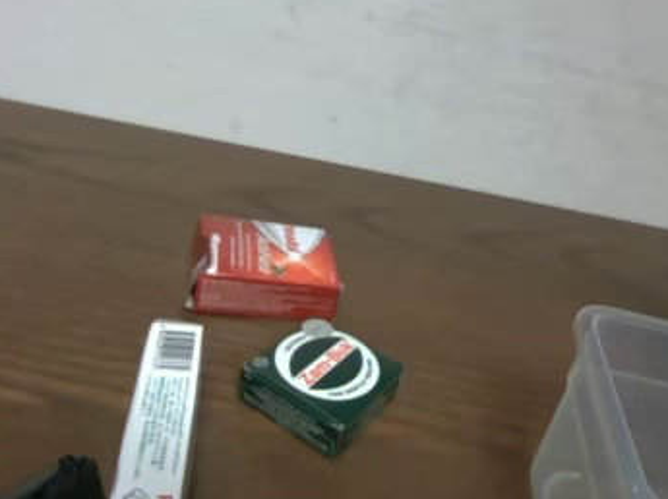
**Question:** Should a rope on the white Panadol box at (153, 463) be pulled rightwards to centre it in the frame?
**Answer:** yes

**Question:** If this image were displayed mirrored, would the white Panadol box at (153, 463) show up on the left or right half?
**Answer:** right

